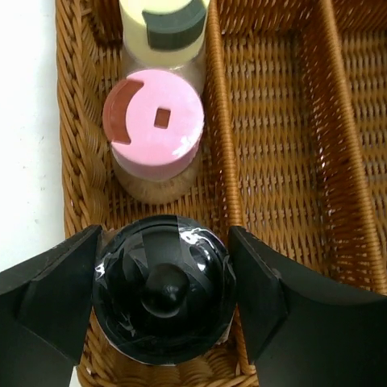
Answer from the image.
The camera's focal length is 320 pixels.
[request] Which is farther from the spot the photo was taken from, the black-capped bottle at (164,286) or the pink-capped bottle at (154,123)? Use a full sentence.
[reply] Depth comparison of the black-capped bottle at (164,286) and the pink-capped bottle at (154,123): the farther is the pink-capped bottle.
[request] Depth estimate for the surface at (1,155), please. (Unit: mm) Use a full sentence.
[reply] From the lens, the surface at (1,155) is about 248 mm away.
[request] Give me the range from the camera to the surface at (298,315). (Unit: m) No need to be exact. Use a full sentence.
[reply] Seen from the camera, the surface at (298,315) lies at a depth of 0.07 m.
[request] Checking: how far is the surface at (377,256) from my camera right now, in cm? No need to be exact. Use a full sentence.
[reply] The surface at (377,256) appears at a camera distance of 20 cm.
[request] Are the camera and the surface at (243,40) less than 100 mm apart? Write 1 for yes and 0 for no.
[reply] 0
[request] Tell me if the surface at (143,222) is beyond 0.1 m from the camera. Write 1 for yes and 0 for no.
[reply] 1
